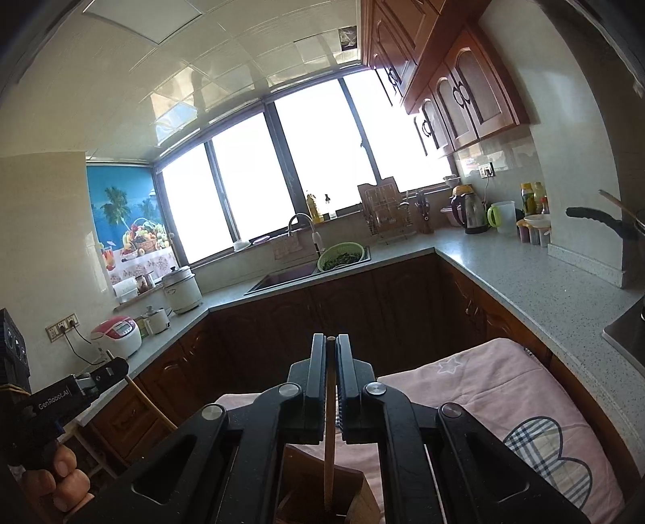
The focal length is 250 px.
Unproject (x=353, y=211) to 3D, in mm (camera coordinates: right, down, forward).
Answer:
(200, -491, 1827)

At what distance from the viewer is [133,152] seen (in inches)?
60.71

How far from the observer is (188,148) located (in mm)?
1876

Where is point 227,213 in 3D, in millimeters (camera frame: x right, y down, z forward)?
(-895, -567, 2046)

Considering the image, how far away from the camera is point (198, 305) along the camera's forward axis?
5.418 ft

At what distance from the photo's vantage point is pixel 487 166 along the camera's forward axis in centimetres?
120.9

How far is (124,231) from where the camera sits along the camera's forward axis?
1.527 metres

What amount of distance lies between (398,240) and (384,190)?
0.338m

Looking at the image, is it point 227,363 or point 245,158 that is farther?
point 245,158

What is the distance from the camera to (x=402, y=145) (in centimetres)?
171.5

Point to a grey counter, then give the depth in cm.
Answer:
(524, 282), 54.5 cm

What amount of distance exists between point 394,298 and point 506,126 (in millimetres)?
1010

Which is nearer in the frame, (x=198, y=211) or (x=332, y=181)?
(x=332, y=181)

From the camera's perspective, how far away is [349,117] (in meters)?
1.709

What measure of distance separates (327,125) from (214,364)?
196.3 centimetres

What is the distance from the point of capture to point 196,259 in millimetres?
2234

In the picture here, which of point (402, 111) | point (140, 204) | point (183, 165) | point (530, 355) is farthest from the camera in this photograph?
point (183, 165)

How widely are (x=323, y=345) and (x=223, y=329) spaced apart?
1589 millimetres
